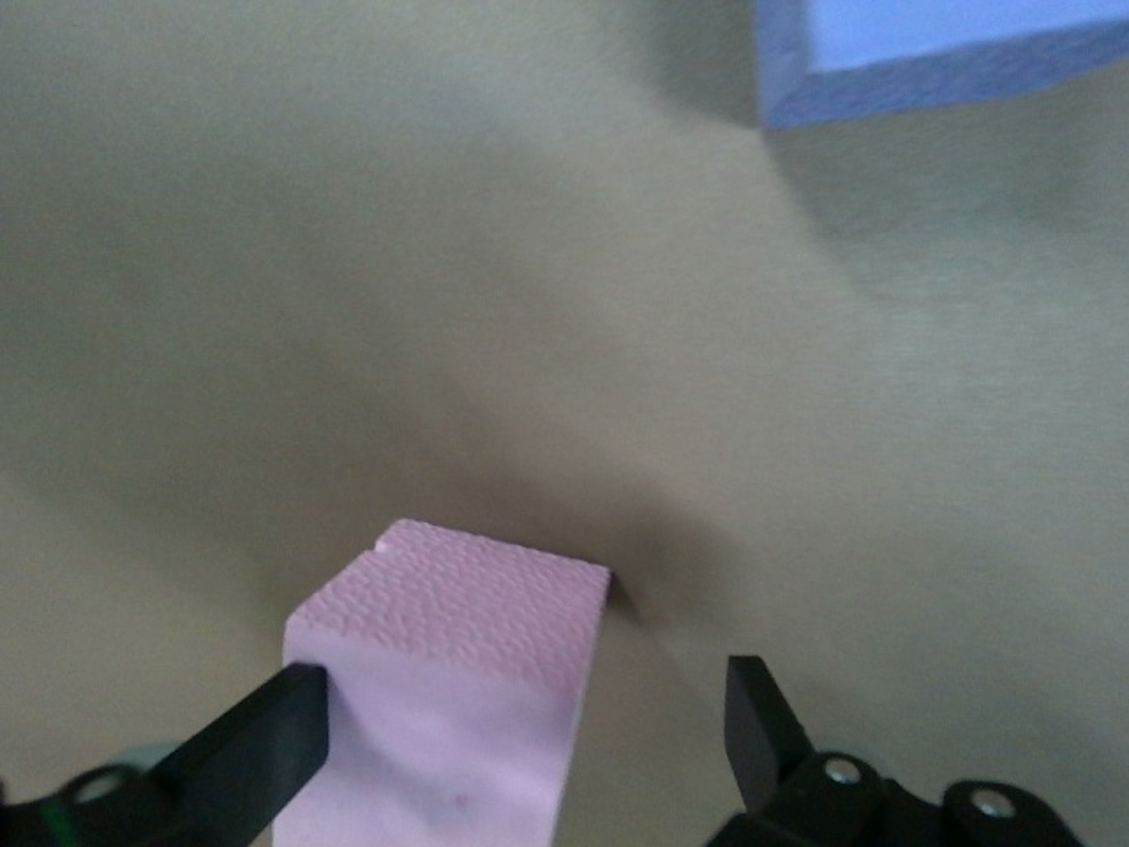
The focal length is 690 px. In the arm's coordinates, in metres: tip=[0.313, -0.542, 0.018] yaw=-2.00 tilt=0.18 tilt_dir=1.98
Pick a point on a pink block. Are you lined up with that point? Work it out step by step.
Pink block: pixel (464, 697)
Spot straight below the gripper: (527, 689)
Error right in the picture ≈ -0.006 m
Error up in the picture ≈ 0.017 m
Picture right, in the arm's axes = (cos(yaw), sin(yaw)) = (cos(-2.00), sin(-2.00)) = (-0.416, -0.909)
Picture up, in the arm's axes = (-sin(yaw), cos(yaw)) = (0.909, -0.416)
Move = error right × picture right + error up × picture up = -0.006 × (-0.416, -0.909) + 0.017 × (0.909, -0.416) = (0.018, -0.002) m
New position = tip + move = (0.313, -0.542) + (0.018, -0.002) = (0.331, -0.544) m
Length of the move = √(0.018² + (-0.002)²) = 0.018 m
Lined up (within 0.02 m)? 0.018 < 0.02, so yes
